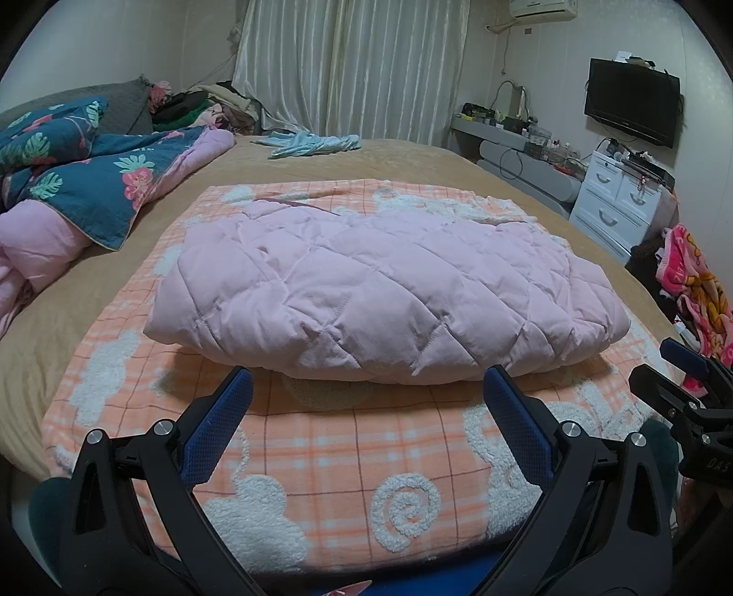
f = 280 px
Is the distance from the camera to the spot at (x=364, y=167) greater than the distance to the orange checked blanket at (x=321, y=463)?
yes

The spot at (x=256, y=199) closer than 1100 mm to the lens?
yes

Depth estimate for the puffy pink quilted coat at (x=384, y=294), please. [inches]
approx. 9.2 in

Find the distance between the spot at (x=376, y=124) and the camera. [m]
approx. 2.506 m

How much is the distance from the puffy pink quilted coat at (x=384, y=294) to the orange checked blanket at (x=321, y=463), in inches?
approx. 6.1 in

